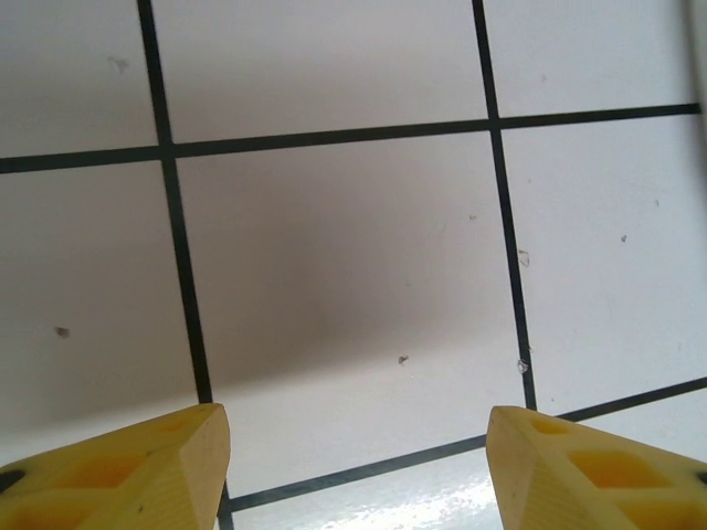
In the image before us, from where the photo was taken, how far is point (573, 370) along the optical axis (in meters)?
0.15

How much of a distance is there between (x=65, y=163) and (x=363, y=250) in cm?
8.3

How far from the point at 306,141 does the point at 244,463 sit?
94 mm

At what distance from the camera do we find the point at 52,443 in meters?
0.11

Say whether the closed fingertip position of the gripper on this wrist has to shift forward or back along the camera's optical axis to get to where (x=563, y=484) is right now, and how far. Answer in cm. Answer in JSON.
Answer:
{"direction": "back", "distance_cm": 3.1}

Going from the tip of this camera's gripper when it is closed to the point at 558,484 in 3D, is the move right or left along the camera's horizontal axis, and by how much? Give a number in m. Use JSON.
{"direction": "right", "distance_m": 0.029}

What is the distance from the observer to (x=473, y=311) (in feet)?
0.45

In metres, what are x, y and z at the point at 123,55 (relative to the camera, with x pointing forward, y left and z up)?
(0.116, 0.061, 0.057)

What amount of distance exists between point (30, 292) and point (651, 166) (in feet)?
0.65

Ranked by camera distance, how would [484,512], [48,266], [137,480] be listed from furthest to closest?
[484,512], [48,266], [137,480]

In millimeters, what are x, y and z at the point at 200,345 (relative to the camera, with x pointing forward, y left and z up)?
(120, 42, -21)

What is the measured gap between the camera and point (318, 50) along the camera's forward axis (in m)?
0.13

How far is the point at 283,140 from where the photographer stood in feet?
0.41

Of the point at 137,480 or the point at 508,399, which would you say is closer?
the point at 137,480

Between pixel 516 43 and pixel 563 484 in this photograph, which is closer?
pixel 563 484

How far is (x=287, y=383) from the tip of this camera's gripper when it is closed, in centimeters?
3.7

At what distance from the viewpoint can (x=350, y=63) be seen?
0.426 ft

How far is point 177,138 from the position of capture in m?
0.12

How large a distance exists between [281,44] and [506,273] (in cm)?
9.8

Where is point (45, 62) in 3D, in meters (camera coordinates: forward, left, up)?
(0.112, 0.079, 0.053)

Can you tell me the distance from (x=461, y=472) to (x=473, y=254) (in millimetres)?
69

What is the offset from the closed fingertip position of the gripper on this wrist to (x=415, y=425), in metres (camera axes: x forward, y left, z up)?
(0.040, -0.018, -0.014)

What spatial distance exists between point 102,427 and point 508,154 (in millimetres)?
144

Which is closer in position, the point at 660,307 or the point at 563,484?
the point at 563,484

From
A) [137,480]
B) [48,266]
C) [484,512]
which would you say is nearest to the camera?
[137,480]

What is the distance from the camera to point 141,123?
0.12 m

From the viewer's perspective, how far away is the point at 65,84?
113 mm
